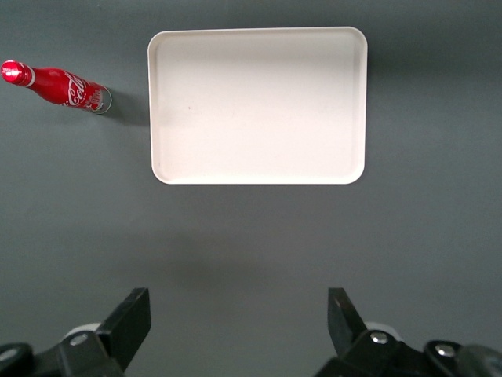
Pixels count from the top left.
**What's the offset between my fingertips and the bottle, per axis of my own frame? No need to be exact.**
The end effector reaches the bottle with its fingertips after moving 27 centimetres to the left, 16 centimetres up and 30 centimetres forward.

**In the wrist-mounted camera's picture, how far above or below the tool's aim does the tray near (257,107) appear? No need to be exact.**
In the eye-in-hand camera, the up/down gap between the gripper's aim and the tray is 15 centimetres up.

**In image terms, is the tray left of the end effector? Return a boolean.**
false

